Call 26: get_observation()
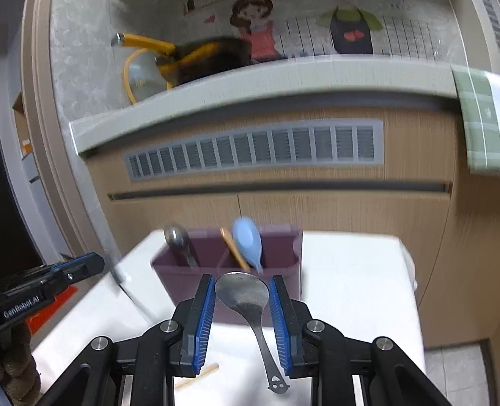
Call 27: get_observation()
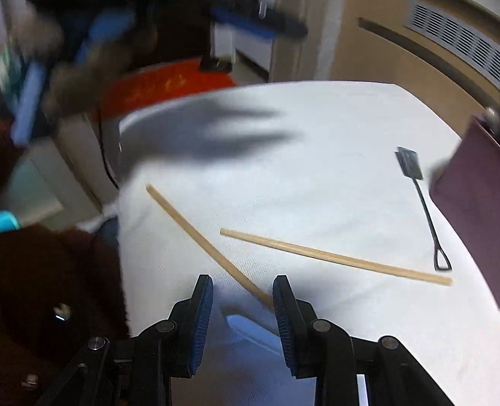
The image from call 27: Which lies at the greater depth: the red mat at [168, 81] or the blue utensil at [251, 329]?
The red mat.
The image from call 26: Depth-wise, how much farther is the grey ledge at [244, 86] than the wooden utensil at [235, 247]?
Around 2.5 inches.
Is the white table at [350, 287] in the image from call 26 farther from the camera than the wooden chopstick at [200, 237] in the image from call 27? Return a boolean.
True
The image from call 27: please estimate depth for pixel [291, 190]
Around 7.6 inches.
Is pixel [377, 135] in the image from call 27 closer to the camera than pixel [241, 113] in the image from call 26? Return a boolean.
True
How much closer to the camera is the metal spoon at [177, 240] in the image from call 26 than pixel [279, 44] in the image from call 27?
10.8 inches.
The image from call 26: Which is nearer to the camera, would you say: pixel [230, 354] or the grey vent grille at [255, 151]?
Pixel [230, 354].
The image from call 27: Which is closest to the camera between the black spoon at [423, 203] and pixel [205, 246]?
Pixel [205, 246].
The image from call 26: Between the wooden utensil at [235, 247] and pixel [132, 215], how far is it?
Around 18.1 inches.
